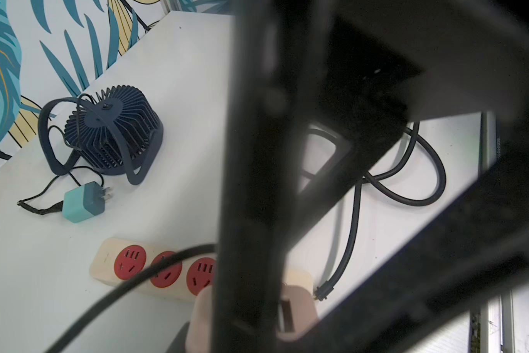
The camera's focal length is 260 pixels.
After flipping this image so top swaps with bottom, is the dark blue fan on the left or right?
left
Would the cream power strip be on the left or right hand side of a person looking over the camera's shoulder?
left
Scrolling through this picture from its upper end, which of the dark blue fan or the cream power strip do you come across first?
the dark blue fan
